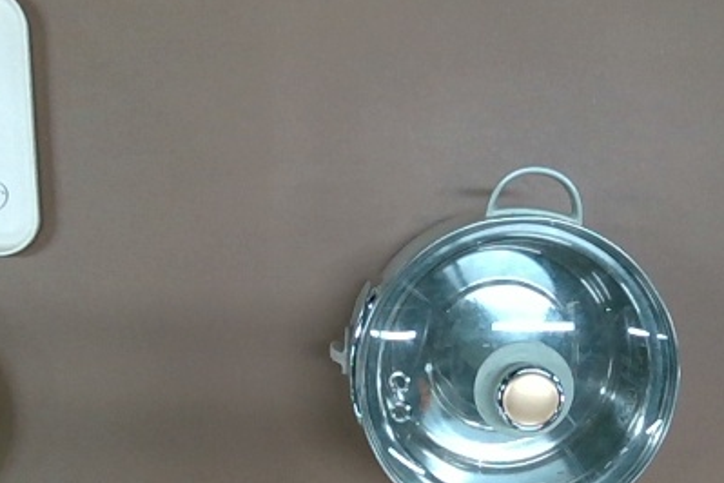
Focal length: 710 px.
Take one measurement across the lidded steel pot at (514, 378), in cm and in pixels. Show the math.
True span ≈ 24.1 cm
Edges: (387, 473), (639, 269)
Span in the image = √((639 - 387)² + (473 - 269)²) = 324 px
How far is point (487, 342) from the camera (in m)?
0.61
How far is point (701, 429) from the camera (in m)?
0.67
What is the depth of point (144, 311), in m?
0.62
